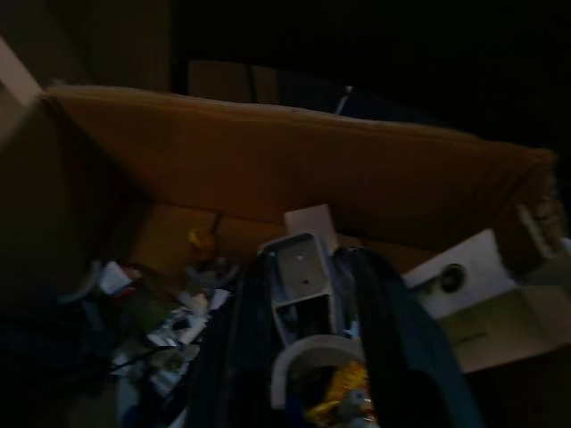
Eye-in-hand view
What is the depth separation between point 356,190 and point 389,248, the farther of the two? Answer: 48 mm.
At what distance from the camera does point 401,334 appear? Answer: 71 mm.
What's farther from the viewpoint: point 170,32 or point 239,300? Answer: Point 170,32.
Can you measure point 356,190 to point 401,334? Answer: 239 mm.
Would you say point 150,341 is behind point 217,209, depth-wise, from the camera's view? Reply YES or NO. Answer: NO.
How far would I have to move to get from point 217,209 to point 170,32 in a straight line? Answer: 172 mm.
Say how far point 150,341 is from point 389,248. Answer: 232 mm.
